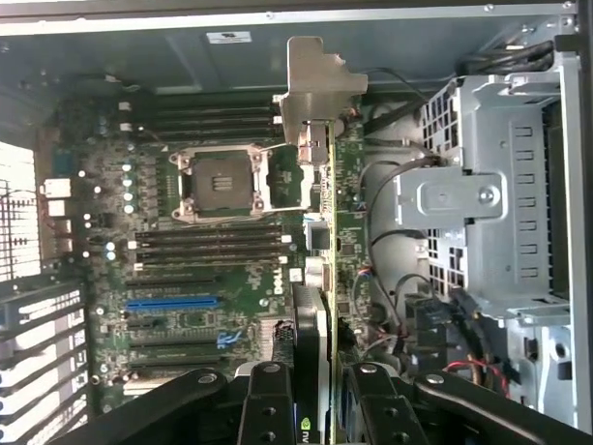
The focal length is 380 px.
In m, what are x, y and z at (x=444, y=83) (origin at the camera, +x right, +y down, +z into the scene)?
(0.146, -0.137, 0.375)

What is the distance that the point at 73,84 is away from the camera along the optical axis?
1.106 ft

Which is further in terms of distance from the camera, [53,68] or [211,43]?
[53,68]

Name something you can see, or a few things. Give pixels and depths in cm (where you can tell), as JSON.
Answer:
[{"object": "CPU socket", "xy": [220, 183], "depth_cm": 37.9}, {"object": "gpu", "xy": [319, 231]}, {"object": "metal drive cage", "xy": [500, 203], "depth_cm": 30.4}, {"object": "green motherboard", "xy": [209, 269], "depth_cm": 37.9}]

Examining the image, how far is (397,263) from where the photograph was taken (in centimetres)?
39.7

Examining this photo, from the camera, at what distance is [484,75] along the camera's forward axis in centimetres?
30.5

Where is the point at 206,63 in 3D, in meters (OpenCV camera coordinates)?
(-0.074, -0.131, 0.314)

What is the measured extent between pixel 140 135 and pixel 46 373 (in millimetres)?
229

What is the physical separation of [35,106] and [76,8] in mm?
120

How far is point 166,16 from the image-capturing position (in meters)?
0.232

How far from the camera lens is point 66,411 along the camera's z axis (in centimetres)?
33.7

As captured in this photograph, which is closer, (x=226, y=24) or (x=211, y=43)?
(x=226, y=24)

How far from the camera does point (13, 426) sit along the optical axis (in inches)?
10.88

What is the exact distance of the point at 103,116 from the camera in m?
0.377

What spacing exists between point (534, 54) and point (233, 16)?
21.2 cm

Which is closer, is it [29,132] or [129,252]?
[29,132]

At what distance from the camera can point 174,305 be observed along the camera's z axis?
0.377m

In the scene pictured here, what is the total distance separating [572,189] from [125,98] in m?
0.380
